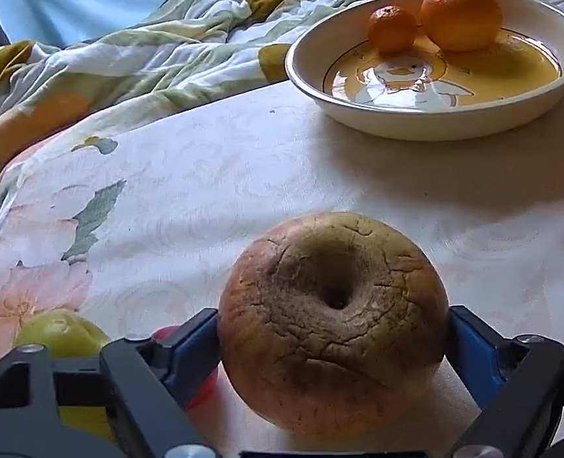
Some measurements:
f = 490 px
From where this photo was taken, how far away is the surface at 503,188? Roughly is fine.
0.21 m
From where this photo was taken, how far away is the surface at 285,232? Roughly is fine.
0.14 m
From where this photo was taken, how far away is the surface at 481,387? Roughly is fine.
0.10 m
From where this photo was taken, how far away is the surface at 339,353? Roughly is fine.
0.12 m
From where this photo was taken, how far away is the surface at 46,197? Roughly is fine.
0.32 m
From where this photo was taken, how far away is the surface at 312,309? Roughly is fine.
0.12 m
